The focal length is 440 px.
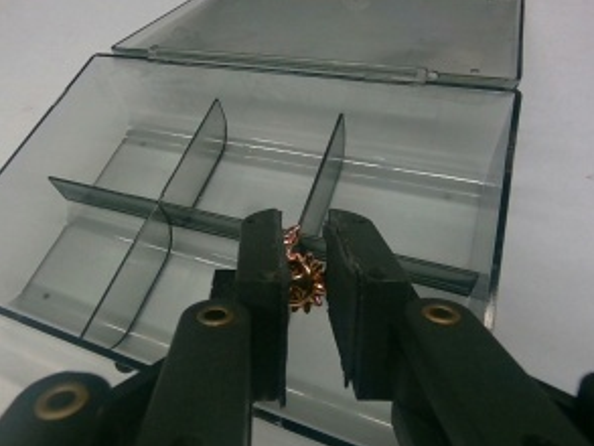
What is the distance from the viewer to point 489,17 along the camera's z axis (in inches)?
9.27

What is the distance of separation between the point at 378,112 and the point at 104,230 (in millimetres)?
133

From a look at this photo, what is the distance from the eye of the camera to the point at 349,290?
80mm

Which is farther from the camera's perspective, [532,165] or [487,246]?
[532,165]

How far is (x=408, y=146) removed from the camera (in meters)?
0.20

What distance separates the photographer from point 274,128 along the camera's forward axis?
211 mm

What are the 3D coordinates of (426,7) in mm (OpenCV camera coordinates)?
(72, -121, 251)

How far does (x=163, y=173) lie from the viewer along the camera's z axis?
0.21 m

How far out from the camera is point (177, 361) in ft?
0.19

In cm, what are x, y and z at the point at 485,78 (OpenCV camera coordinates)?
(6.6, -5.1, 16.0)

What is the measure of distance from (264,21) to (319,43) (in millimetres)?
45

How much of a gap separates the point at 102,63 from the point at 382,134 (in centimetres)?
13.5

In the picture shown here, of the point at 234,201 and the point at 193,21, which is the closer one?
the point at 234,201

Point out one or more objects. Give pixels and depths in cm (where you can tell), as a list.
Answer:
- short cross divider [323, 175]: 17.1 cm
- clear plastic box [39, 215]
- small coppery chain [303, 272]

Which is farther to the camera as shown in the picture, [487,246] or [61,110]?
[61,110]

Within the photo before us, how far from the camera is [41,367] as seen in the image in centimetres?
16.8

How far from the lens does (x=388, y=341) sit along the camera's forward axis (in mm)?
77

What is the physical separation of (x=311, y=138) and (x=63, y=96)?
11.2 centimetres
